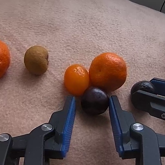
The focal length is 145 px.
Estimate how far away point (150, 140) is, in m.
0.063
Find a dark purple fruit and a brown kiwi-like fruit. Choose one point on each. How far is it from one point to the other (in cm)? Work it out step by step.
Dark purple fruit: pixel (94, 100), depth ≈ 11.4 cm
Brown kiwi-like fruit: pixel (36, 60), depth ≈ 12.1 cm
Difference in the image plane ≈ 6.0 cm
Depth difference = 12.1 − 11.4 = 0.7 cm
Total distance = √(difference in the image plane² + depth difference²) = √(6.0² + 0.7²) = 6.0 cm
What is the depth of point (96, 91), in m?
0.118
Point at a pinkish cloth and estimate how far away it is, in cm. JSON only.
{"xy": [71, 19], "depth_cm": 19.4}
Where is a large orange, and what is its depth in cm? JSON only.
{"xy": [108, 71], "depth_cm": 12.4}
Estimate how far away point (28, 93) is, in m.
0.117
